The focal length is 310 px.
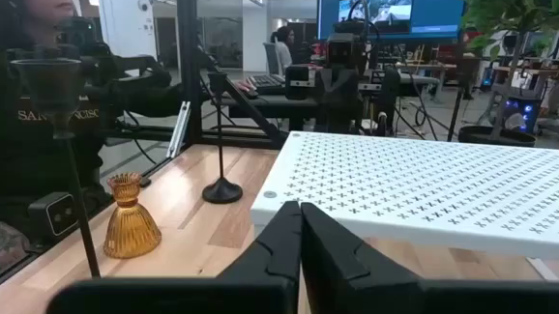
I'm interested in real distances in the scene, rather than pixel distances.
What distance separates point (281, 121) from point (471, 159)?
78.6 centimetres

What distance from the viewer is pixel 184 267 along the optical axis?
0.35 m

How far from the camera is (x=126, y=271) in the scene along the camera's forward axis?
0.34 metres

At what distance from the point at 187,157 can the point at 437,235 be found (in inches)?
22.71

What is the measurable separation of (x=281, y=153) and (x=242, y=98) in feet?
1.43

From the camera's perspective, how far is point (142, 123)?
860mm

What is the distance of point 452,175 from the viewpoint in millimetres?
285

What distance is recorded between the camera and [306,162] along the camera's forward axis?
304mm

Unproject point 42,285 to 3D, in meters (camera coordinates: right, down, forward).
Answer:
(-0.245, 0.133, 0.312)

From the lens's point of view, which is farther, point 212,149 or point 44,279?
point 212,149

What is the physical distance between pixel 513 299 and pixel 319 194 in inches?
8.00

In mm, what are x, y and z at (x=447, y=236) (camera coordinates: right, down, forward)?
(104, 49, 197)

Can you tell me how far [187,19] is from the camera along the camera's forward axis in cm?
69.5

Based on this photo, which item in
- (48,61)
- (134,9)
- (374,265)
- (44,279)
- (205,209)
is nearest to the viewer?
(374,265)

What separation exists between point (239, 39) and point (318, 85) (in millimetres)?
3449

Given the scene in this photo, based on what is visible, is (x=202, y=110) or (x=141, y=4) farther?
(x=141, y=4)

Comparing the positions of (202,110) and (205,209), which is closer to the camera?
(205,209)

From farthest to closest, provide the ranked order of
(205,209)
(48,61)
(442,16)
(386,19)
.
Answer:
1. (386,19)
2. (442,16)
3. (205,209)
4. (48,61)

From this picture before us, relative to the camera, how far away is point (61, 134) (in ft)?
0.61

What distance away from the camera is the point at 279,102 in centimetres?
102.1

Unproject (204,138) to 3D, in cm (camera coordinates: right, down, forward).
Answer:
(-18.8, -4.6, 78.4)

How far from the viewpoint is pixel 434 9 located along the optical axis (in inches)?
36.28
